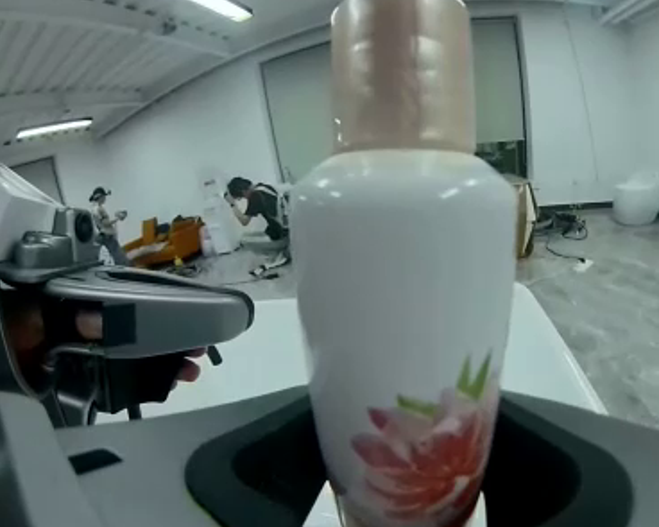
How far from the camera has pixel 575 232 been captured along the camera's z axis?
2.01m

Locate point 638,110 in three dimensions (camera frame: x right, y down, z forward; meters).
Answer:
(3.617, -1.960, 1.616)

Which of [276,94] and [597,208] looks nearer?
[597,208]

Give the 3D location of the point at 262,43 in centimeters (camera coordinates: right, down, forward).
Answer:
(-105.5, -281.7, 307.8)

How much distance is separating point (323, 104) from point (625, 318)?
3891mm

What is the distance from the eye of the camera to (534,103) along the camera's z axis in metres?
2.35

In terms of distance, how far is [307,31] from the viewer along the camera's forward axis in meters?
2.97

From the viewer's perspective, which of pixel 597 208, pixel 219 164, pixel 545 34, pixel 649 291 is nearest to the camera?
pixel 649 291

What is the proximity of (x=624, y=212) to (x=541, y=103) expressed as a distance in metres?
1.69

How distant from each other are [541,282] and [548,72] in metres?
2.79

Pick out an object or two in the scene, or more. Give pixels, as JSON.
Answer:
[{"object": "bottle", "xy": [409, 303]}]

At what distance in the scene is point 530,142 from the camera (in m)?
2.56

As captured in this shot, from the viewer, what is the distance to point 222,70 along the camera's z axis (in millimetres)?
3546

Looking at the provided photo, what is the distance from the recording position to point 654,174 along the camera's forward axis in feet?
4.88

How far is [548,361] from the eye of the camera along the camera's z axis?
452 mm

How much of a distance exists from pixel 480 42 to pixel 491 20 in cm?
33.6

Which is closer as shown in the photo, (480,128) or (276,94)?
(480,128)

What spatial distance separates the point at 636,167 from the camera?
192.5cm
